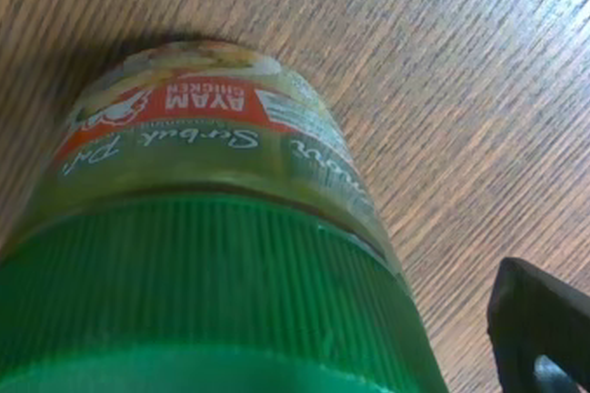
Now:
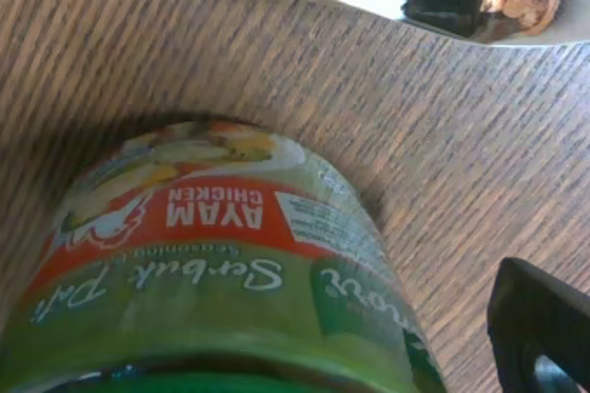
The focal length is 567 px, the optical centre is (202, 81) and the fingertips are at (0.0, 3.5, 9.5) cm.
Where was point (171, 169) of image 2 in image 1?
[168, 72]
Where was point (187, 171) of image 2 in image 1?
[181, 73]
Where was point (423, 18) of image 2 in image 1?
out of view
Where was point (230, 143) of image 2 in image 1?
[217, 55]
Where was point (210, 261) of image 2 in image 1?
[201, 130]
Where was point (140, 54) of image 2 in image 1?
out of view
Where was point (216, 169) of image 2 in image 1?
[206, 72]
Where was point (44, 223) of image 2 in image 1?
[54, 130]
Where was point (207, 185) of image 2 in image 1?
[199, 82]
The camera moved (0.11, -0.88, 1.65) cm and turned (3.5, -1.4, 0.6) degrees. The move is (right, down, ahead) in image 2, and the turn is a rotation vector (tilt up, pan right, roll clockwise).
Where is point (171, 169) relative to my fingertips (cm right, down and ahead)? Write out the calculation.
Same point in image 1: (168, 72)
Lens distortion: small
Corrected for the turn = (168, 72) rotated by (-3.5, 1.4, -0.6) degrees = (182, 107)
Parallax in y = 107 - 169 = -62 px
Pixels from centre = 107 - 81 = 26 px
Depth = (focal length * move down - pixels from centre * move ahead) / parallax = (567 * (-0.88) - 26 * 1.65) / (-62) = (-498.96 - 42.9) / (-62) = -541.86 / (-62) = 8.7 cm
Right of the camera = (x - centre x) * depth / focal length = (171 - 202) * 8.7 / 567 = -0.5 cm
Down from the camera = (y - centre y) * depth / focal length = (169 - 81) * 8.7 / 567 = 1.4 cm
From the fingertips = (right, down, depth) - fingertips = (-0.5, 1.4, 8.7) - (0.0, 3.5, 9.5) = (-0.5, -2.1, -0.8) cm
Between the fingers? no
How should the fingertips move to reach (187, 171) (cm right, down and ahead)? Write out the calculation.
Same point in image 1: (181, 73)
Lens distortion: small
Corrected for the turn = (181, 73) rotated by (-3.5, 1.4, -0.6) degrees = (195, 108)
Parallax in y = 108 - 171 = -63 px
Pixels from centre = 108 - 81 = 27 px
Depth = (focal length * move down - pixels from centre * move ahead) / parallax = (567 * (-0.88) - 27 * 1.65) / (-63) = (-498.96 - 44.55) / (-63) = -543.51 / (-63) = 8.6 cm
Right of the camera = (x - centre x) * depth / focal length = (187 - 202) * 8.6 / 567 = -0.2 cm
Down from the camera = (y - centre y) * depth / focal length = (171 - 81) * 8.6 / 567 = 1.4 cm
From the fingertips = (right, down, depth) - fingertips = (-0.2, 1.4, 8.6) - (0.0, 3.5, 9.5) = (-0.2, -2.1, -0.9) cm
Between the fingers? no
